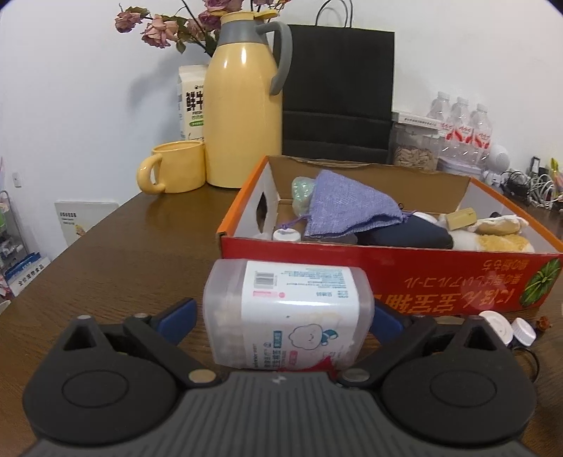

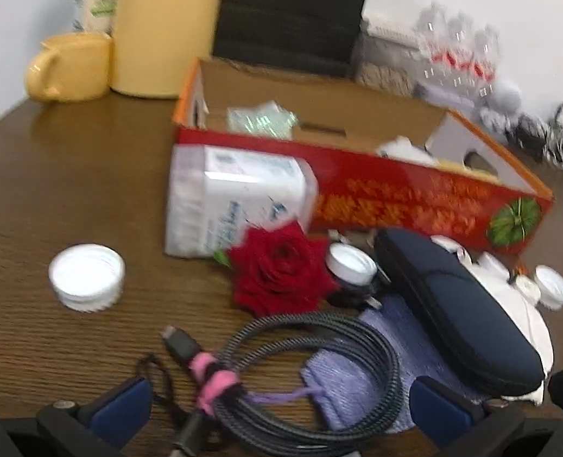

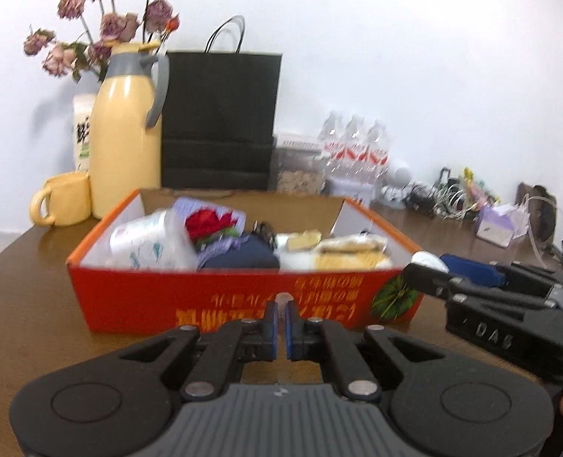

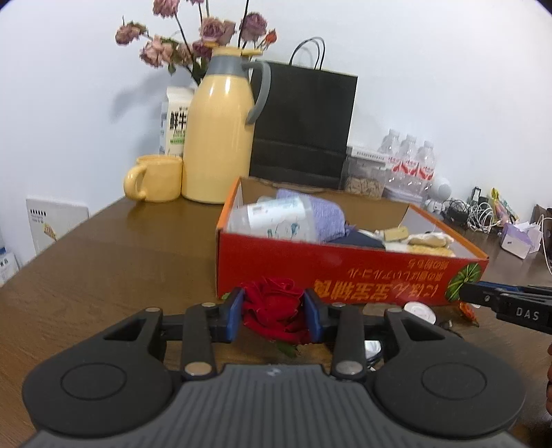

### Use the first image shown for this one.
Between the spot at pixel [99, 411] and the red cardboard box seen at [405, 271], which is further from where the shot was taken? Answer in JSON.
{"estimate": "red cardboard box seen at [405, 271]"}

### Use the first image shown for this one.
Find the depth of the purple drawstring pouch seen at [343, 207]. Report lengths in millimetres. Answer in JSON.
{"estimate_mm": 250}

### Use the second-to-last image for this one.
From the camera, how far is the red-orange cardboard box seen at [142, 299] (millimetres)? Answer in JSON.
{"estimate_mm": 183}

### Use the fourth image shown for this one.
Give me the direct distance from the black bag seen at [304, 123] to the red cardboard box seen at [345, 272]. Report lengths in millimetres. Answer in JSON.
{"estimate_mm": 450}

